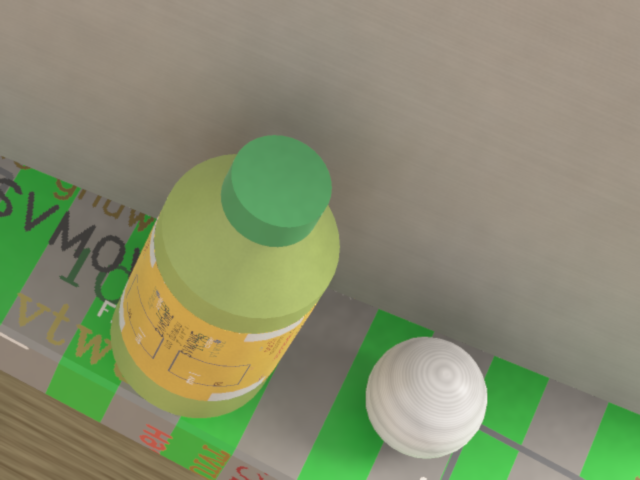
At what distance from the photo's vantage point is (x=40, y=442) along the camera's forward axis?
5.196ft

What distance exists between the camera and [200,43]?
26.05 inches

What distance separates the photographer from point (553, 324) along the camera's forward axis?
73.9cm

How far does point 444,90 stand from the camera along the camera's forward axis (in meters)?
0.65

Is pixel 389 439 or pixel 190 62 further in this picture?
pixel 389 439

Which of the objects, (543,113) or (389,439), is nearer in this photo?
(543,113)

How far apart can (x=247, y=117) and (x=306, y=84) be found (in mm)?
31

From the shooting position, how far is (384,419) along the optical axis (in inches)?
28.25

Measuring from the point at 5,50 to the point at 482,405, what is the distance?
0.19 m

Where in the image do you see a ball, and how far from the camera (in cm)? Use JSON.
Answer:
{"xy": [426, 397], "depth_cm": 71.0}

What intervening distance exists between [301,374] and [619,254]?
0.391ft

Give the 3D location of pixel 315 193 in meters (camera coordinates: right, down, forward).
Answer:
(-0.001, -0.013, 0.641)

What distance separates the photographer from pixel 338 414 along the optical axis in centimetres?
74.1

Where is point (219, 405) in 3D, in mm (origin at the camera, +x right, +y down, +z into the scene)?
(-33, 54, 719)

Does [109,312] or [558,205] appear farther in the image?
[109,312]

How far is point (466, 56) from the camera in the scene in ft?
2.07

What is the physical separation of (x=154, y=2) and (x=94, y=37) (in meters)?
0.03

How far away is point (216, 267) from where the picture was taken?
651mm
